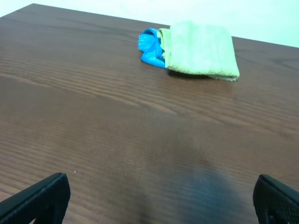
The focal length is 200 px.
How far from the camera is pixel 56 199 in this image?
8.7 centimetres

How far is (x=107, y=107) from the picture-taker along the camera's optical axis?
1.083ft

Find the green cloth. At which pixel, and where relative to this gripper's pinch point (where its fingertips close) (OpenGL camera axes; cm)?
[201, 50], offset (9.5, 15.0, -28.0)

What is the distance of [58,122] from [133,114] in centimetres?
11.0

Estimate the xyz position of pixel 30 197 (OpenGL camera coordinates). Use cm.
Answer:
(-4.1, -2.9, -7.1)

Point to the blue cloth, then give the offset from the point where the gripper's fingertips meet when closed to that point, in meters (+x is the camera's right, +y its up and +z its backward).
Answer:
(150, 48), offset (0.000, 0.164, -0.322)

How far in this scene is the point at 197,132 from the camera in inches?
11.78

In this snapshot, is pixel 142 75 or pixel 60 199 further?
pixel 142 75

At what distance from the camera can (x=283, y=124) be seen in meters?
0.315

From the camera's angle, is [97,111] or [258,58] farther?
[258,58]

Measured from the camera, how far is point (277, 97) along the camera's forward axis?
365 mm

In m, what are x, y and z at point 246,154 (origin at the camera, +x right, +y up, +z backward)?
(0.136, -0.059, -0.274)

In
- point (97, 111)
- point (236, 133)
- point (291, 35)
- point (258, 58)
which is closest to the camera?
point (236, 133)

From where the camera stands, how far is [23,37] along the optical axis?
1.605 feet

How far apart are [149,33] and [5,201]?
1.401 feet

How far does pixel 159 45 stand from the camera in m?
0.392

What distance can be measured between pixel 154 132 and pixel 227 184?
11.9 cm

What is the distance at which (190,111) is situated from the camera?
33.1 cm

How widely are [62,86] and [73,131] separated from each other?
0.113 meters
